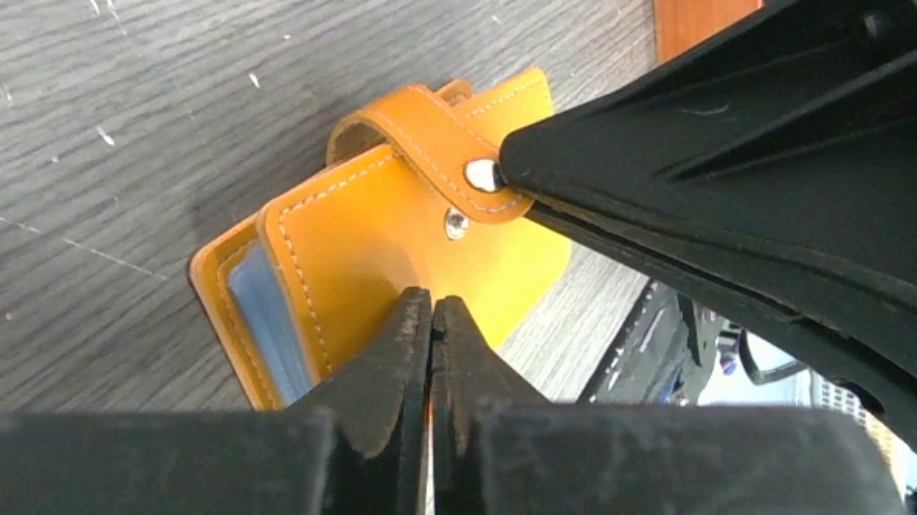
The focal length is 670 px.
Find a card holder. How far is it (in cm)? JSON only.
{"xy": [387, 227], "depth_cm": 13.8}
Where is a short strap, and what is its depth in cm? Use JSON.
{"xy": [408, 120], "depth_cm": 14.4}
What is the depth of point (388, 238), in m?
0.138
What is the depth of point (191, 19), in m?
0.127
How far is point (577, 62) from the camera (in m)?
0.262
